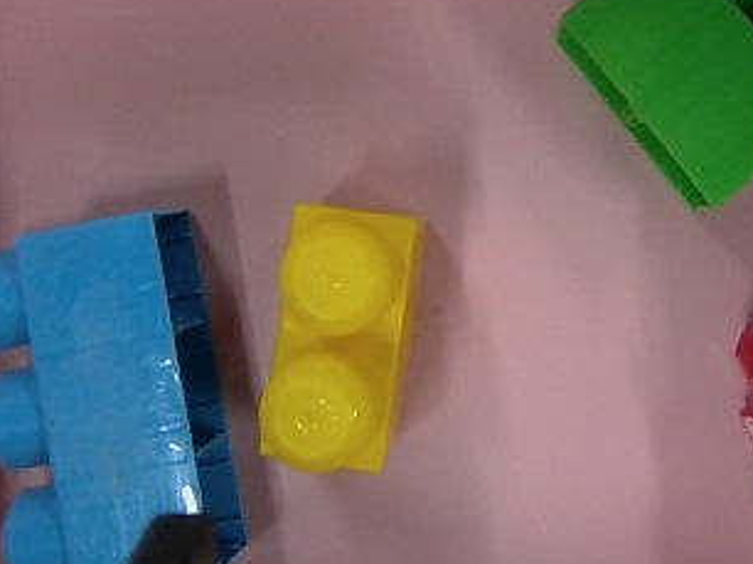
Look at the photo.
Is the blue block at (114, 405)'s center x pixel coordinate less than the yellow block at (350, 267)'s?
Yes
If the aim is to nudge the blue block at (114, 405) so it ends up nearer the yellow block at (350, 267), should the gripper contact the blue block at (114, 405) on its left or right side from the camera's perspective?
Left
